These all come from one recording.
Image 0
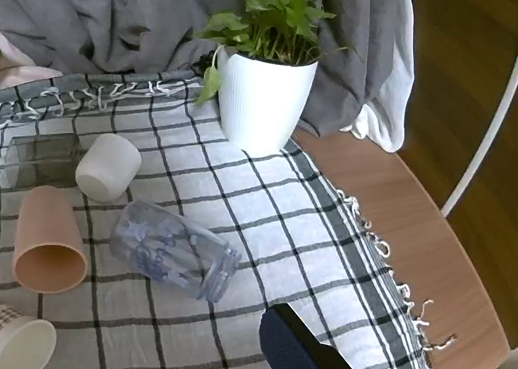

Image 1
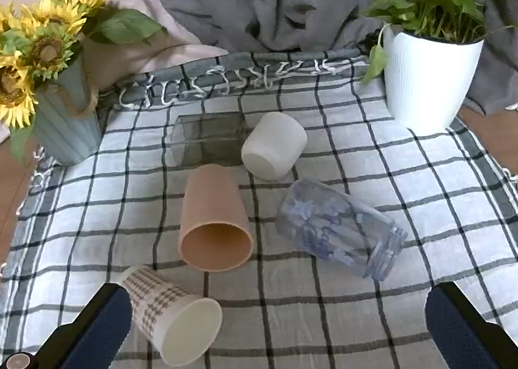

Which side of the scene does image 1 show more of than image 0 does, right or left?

left

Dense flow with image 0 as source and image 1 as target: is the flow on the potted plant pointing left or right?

right

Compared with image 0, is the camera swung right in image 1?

no

